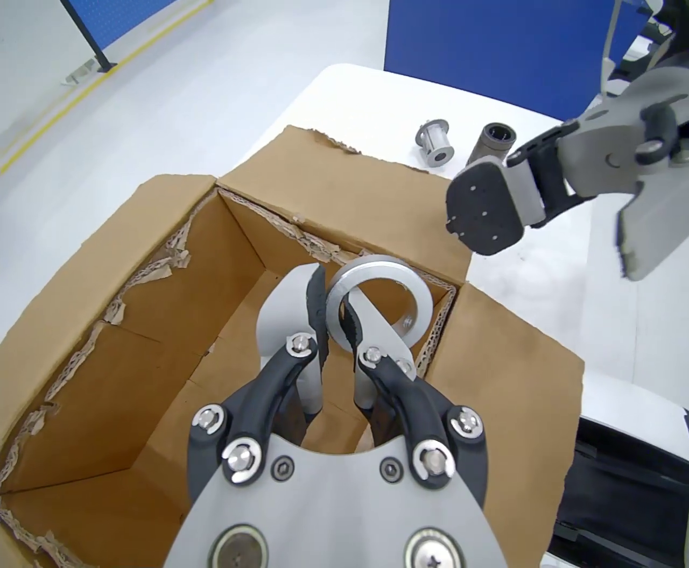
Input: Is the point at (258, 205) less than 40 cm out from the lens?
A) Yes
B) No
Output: A
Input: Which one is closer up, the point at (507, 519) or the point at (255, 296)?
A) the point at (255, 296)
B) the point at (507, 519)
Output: B
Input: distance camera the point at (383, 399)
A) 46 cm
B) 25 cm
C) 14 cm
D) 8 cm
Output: D
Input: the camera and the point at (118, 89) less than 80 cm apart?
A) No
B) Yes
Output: A
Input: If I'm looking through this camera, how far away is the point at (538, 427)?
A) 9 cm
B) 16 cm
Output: B
